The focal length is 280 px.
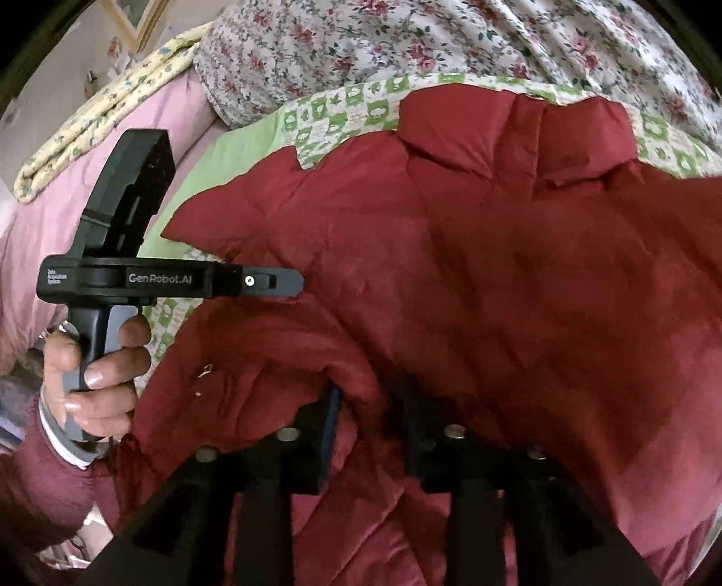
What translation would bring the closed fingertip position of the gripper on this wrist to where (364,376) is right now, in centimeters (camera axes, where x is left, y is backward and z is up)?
(0.2, -3.0, -0.3)

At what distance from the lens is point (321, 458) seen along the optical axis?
75mm

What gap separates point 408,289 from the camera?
18.0 centimetres

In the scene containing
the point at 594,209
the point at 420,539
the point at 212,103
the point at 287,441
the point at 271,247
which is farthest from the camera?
the point at 212,103

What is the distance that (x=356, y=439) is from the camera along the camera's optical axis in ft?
0.48

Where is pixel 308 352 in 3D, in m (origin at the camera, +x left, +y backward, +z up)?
(0.038, -0.178, -0.028)

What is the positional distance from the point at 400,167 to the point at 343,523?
11.58 inches

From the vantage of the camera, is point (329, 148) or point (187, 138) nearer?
point (329, 148)

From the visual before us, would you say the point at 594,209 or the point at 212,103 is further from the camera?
the point at 212,103

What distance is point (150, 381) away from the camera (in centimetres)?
22.6

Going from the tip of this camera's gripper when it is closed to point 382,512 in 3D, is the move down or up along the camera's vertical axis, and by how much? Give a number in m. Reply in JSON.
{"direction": "down", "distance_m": 0.070}

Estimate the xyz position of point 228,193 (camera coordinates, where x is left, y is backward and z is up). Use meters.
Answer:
(0.210, -0.360, 0.176)

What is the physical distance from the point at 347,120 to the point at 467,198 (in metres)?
0.30

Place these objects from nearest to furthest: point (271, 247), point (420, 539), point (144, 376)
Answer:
point (420, 539)
point (271, 247)
point (144, 376)

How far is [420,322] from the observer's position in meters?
0.17

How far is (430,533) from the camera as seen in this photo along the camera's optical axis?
100 mm

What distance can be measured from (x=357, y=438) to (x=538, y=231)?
18.6 cm

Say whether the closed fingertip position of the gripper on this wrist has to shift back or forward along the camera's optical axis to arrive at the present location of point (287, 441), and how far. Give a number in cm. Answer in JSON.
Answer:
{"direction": "back", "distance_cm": 5.2}

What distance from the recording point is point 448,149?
228 millimetres

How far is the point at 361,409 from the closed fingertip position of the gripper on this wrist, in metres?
0.03

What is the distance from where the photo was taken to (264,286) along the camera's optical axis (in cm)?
16.6

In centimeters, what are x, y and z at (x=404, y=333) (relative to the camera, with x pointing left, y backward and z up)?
(-2.3, -16.7, -1.5)

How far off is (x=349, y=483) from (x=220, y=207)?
1.296 ft

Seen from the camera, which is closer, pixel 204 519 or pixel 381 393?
pixel 204 519

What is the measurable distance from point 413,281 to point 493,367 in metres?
0.08

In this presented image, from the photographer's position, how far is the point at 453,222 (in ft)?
0.66

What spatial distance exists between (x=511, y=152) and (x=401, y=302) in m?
0.18
